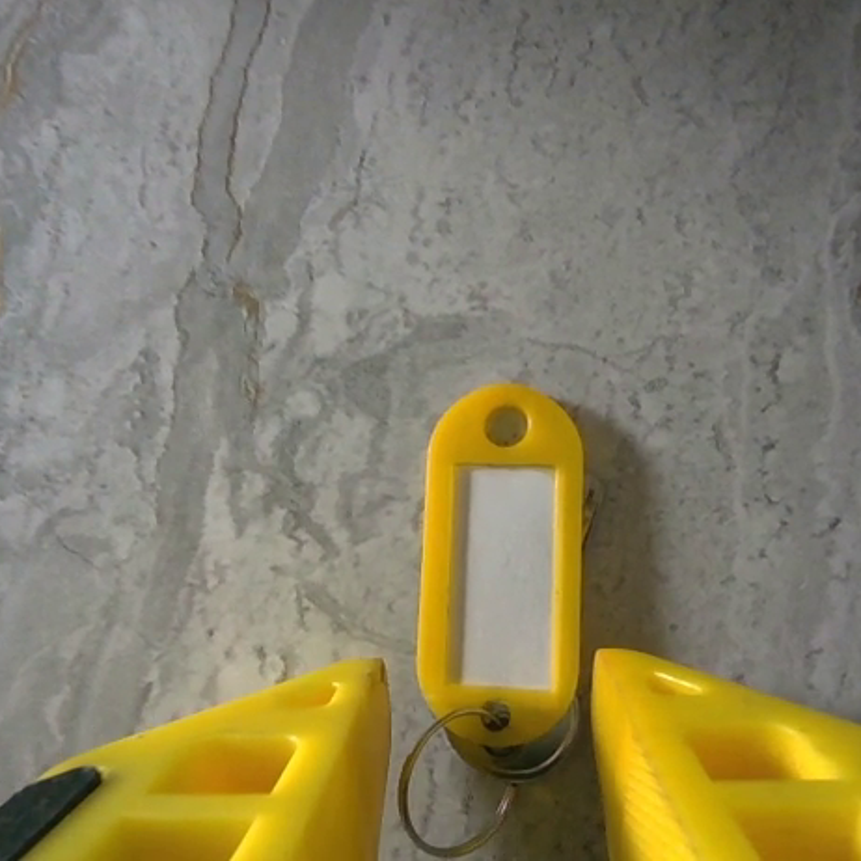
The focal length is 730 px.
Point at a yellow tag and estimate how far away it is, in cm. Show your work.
Location: (500, 601)
Opposite edges: (496, 746), (504, 385)
Span in pixels = √((504 − 496)² + (746 − 385)²) = 361 px
Physical span ≈ 4.9 cm
Distance = focal length × physical span / span in pixels = 730 × 4.9 / 361 = 9.9 cm
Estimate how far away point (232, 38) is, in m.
0.12
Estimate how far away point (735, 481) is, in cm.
10.3
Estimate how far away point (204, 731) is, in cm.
7.2
